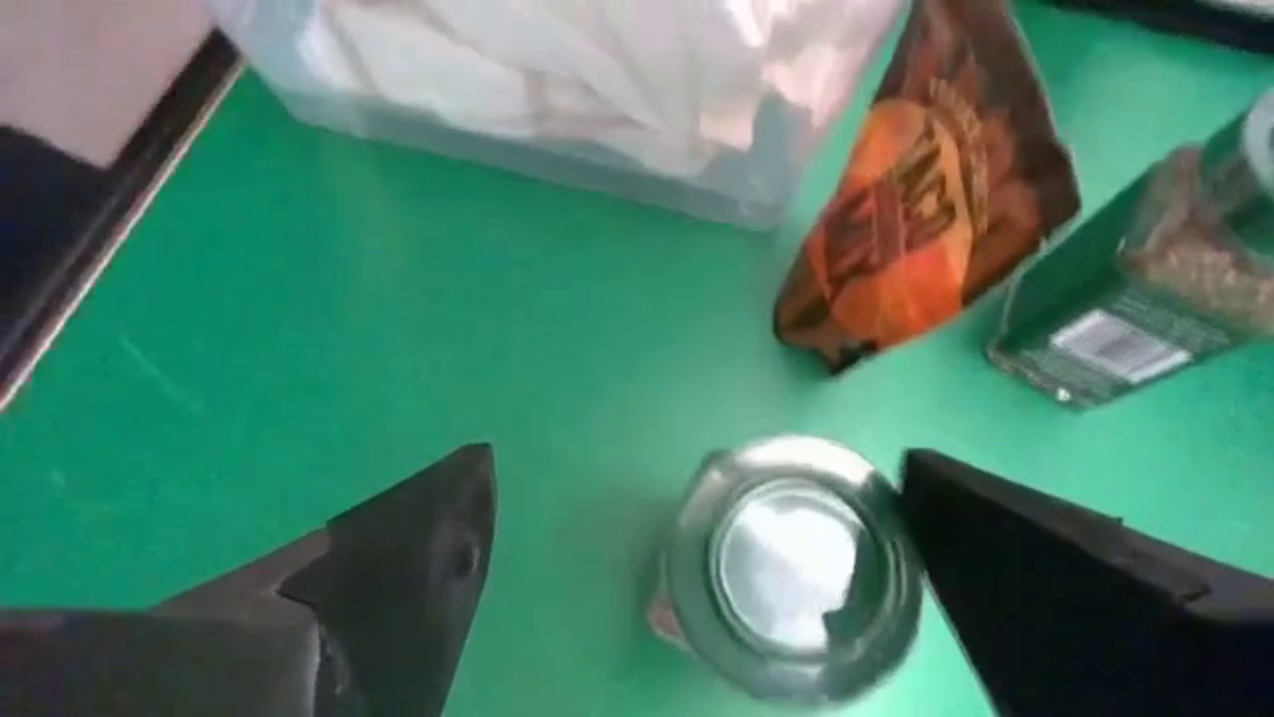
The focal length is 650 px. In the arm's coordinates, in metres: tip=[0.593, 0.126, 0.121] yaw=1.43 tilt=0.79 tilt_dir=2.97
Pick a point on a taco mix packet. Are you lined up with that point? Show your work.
Taco mix packet: pixel (920, 190)
Spot straight below the gripper: (705, 474)
Gap right in the picture ~ 0.060 m
Gap up in the picture ~ 0.079 m
Picture right, in the arm's axes = (cos(yaw), sin(yaw)) = (cos(1.43), sin(1.43)) = (0.140, 0.990)
Picture up, in the arm's axes = (-sin(yaw), cos(yaw)) = (-0.990, 0.140)
Move = gap right * picture right + gap up * picture up = 0.060 * (0.140, 0.990) + 0.079 * (-0.990, 0.140) = (-0.070, 0.070) m
New position = tip + move = (0.593, 0.126) + (-0.070, 0.070) = (0.523, 0.196) m
Distance to move = sqrt((-0.070)**2 + 0.070**2) = 0.099 m
Lined up (within 0.02 m)? 0.099 >= 0.02, so no
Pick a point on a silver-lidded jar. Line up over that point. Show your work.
Silver-lidded jar: pixel (795, 568)
Spot straight below the gripper: (705, 474)
Gap right in the picture ~ 0.013 m
Gap up in the picture ~ -0.016 m
Picture right, in the arm's axes = (cos(yaw), sin(yaw)) = (cos(1.43), sin(1.43)) = (0.140, 0.990)
Picture up, in the arm's axes = (-sin(yaw), cos(yaw)) = (-0.990, 0.140)
Move = gap right * picture right + gap up * picture up = 0.013 * (0.140, 0.990) + (-0.016) * (-0.990, 0.140) = (0.018, 0.011) m
New position = tip + move = (0.593, 0.126) + (0.018, 0.011) = (0.611, 0.137) m
Distance to move = sqrt(0.018**2 + 0.011**2) = 0.021 m
Lined up to begin with (within 0.02 m)? 0.021 >= 0.02, so no
